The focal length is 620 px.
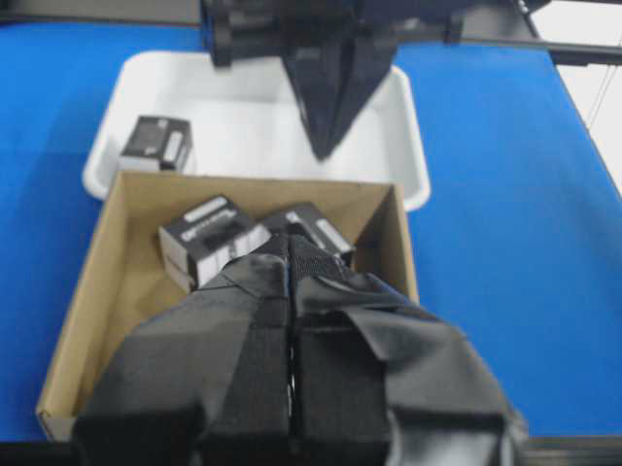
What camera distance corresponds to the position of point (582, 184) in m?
0.56

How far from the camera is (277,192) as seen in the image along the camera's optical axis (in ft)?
1.49

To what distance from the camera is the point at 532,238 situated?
0.51 meters

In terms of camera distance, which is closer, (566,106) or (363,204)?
(363,204)

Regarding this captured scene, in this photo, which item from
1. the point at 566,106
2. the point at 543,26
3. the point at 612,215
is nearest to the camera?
the point at 612,215

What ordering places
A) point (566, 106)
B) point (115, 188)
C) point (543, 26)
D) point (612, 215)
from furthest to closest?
point (543, 26)
point (566, 106)
point (612, 215)
point (115, 188)

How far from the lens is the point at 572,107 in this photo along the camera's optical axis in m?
0.64

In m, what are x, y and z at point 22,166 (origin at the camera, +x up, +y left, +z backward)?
(0.054, 0.237, -0.529)

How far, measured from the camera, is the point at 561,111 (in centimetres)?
63.3

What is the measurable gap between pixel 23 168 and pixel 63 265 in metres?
0.12

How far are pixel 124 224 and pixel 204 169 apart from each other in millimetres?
110

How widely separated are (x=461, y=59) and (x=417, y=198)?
0.899 feet

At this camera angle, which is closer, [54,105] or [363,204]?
[363,204]

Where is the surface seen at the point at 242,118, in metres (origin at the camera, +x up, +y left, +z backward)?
(0.106, 0.055, -0.593)

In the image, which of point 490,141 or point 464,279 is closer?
point 464,279

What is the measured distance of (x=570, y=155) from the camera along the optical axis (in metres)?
0.58

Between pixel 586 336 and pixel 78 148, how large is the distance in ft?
1.45

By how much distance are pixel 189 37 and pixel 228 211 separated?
12.77 inches

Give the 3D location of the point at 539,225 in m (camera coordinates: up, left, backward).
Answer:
(0.003, -0.200, -0.516)

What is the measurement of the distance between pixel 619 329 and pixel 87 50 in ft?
1.87

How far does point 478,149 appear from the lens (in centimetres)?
58.0

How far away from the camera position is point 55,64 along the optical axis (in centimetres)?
63.8

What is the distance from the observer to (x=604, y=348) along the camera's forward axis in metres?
0.43
